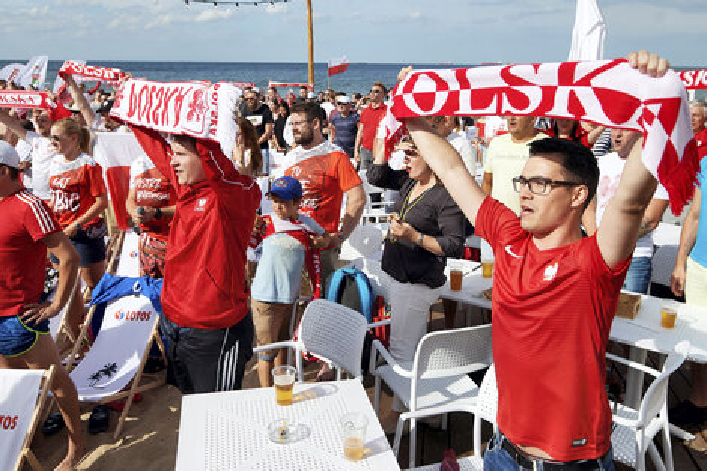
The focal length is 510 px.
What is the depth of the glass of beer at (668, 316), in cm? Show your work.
Edges: (669, 307), (669, 329)
Actual size ≈ 13.7 cm
Size in the image = 329 - 307 = 22 px
Distance from the camera = focal length · actual size / size in the image = 510 · 13.7 / 22 = 317.6 cm
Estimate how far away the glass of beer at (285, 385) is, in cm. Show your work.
Edges: (283, 365), (287, 405)
Actual size ≈ 19.4 cm
Size in the image = √((287 - 283)² + (405 - 365)²) = 40 px
Distance from the camera = focal length · actual size / size in the image = 510 · 19.4 / 40 = 247.3 cm
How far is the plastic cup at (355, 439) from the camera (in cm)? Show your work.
Edges: (353, 412), (358, 461)
Actual size ≈ 20.3 cm
Size in the image = √((358 - 353)² + (461 - 412)²) = 49 px
Distance from the camera = focal length · actual size / size in the image = 510 · 20.3 / 49 = 211.3 cm
